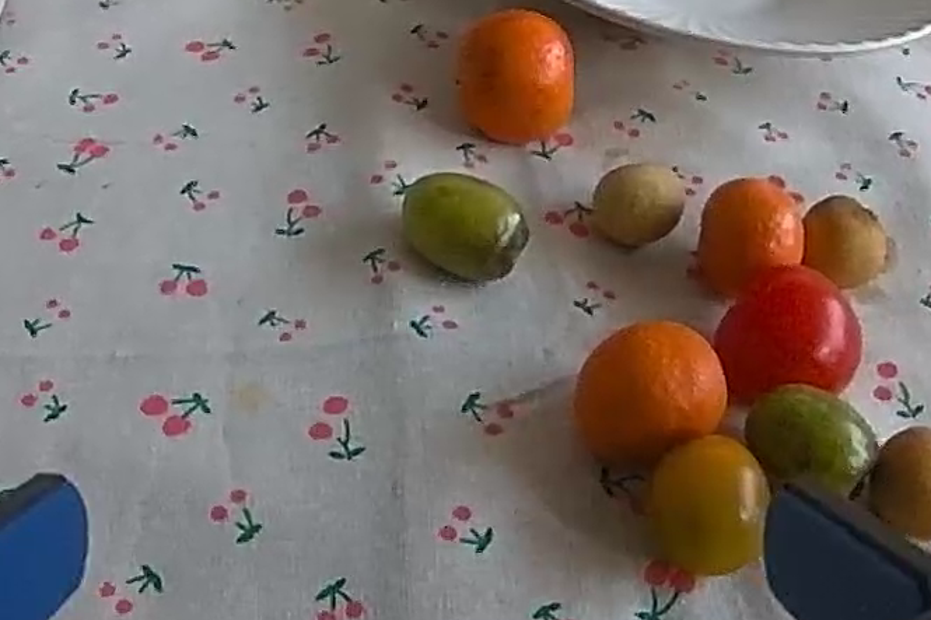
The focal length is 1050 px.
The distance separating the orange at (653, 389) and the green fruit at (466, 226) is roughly 0.073 m.
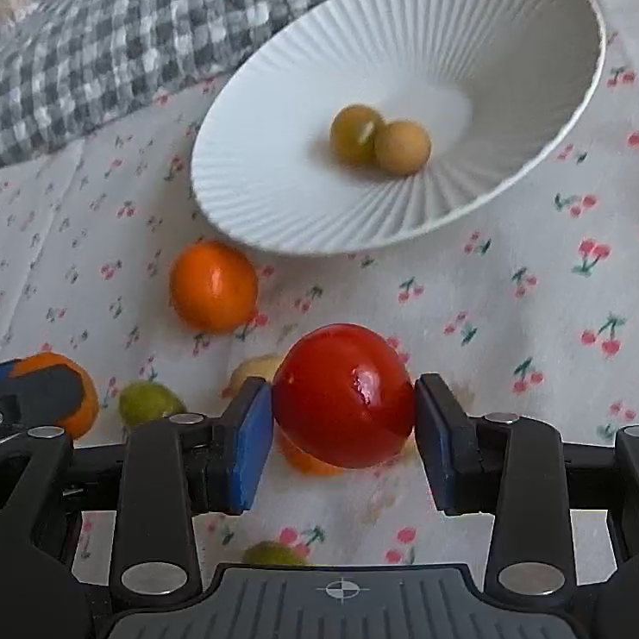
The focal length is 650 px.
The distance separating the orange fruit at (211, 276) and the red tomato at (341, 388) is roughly 0.159 m.
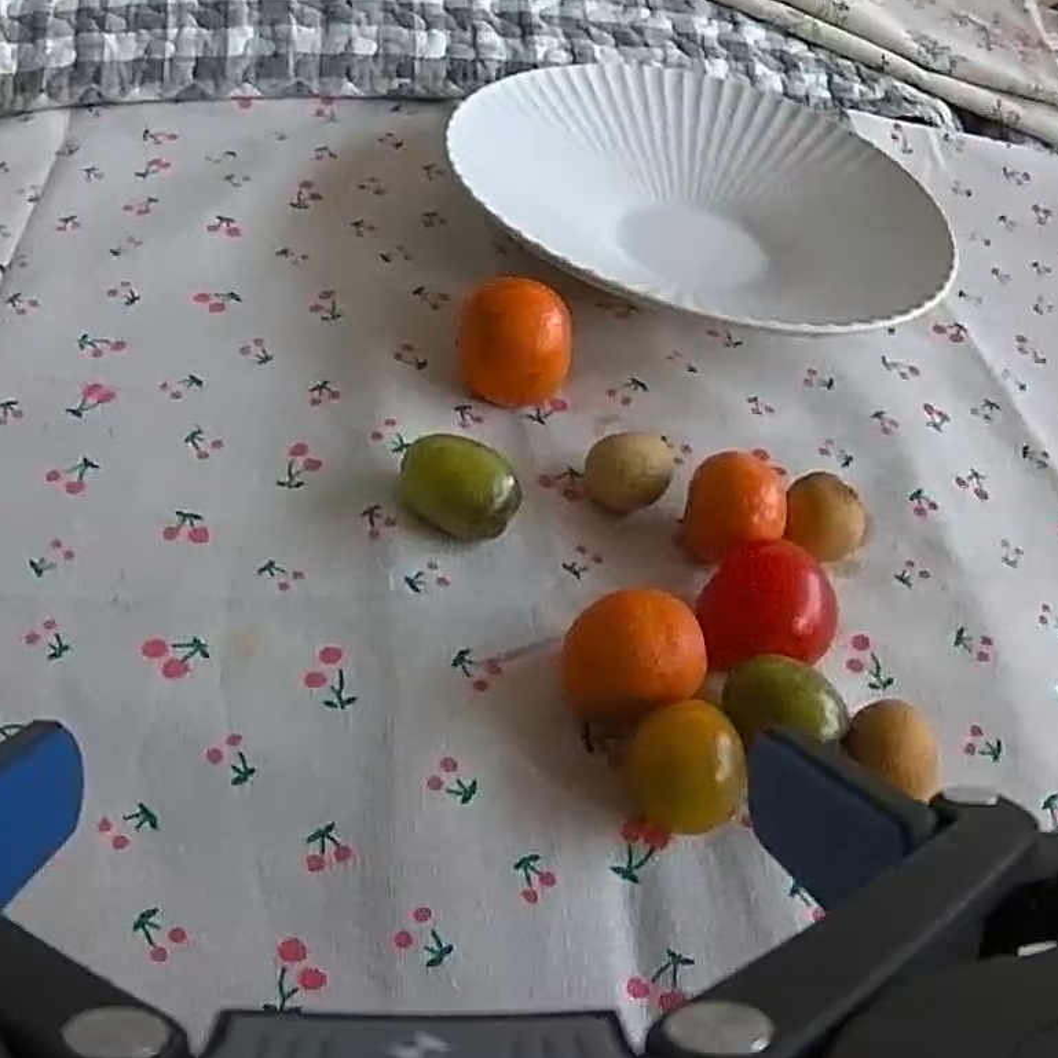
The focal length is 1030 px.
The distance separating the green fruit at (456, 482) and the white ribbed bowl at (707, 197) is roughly 0.235 m.
